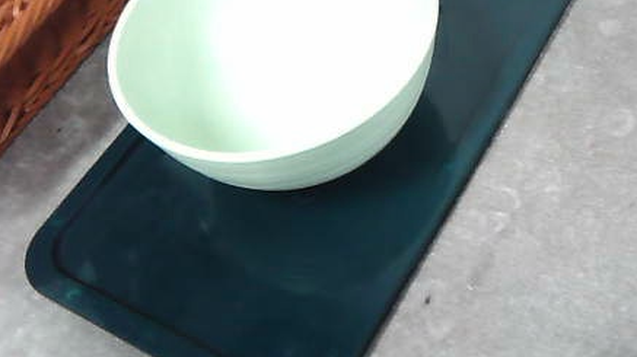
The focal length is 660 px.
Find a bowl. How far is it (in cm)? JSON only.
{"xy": [274, 45], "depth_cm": 31.4}
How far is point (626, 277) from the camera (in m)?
0.258
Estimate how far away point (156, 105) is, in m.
0.274
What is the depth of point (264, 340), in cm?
26.4
